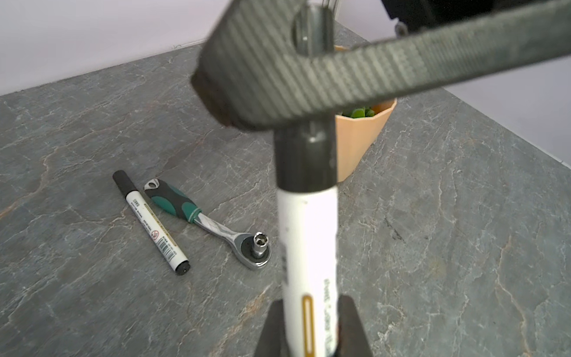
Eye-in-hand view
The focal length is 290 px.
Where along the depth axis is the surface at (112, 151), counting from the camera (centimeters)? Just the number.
37.4
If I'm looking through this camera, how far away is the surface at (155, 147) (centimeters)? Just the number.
38.6
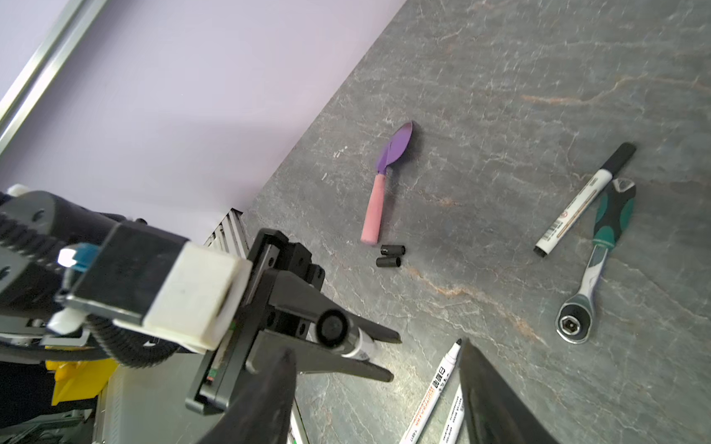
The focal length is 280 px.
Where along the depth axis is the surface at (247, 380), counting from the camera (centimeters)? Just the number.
16.8
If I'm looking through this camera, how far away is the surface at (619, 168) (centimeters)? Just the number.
26.2
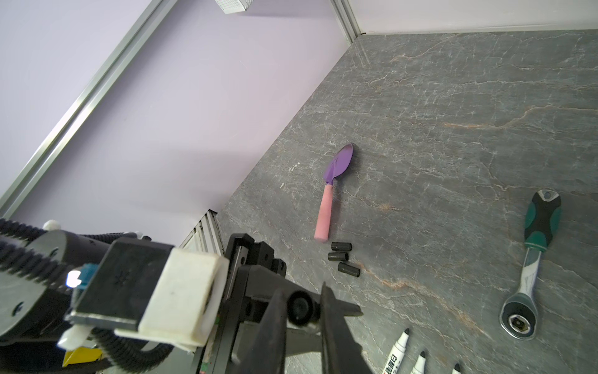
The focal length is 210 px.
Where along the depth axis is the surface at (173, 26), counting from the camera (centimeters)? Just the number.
46.0
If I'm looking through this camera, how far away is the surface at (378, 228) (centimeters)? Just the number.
34.5
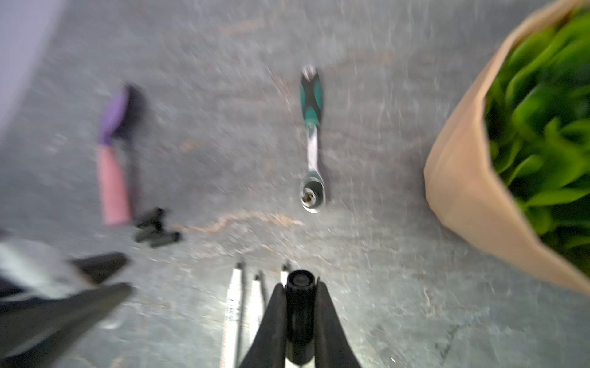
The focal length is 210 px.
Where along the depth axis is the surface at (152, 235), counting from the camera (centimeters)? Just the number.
26.2
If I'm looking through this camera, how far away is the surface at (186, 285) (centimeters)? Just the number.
24.4
